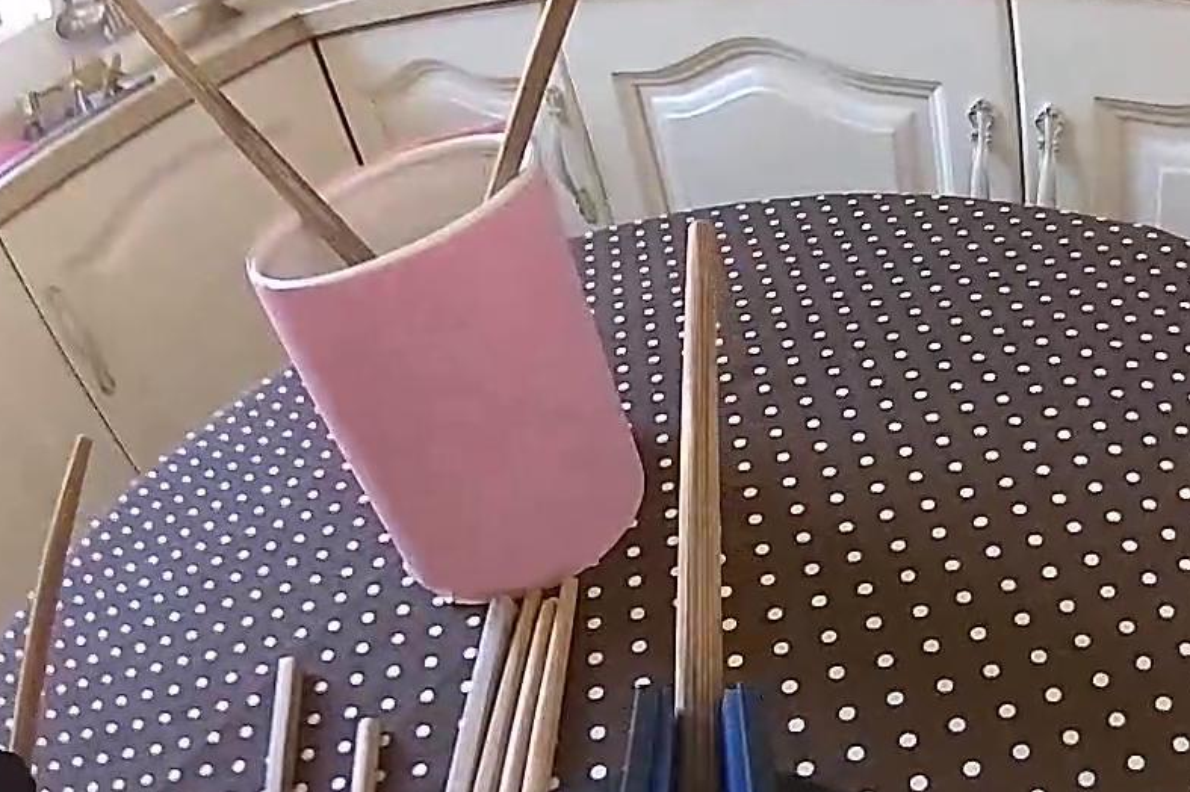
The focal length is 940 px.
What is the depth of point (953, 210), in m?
0.379
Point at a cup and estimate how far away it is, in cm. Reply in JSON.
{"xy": [466, 395], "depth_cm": 22.1}
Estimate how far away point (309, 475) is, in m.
0.336
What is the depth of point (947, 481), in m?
0.261
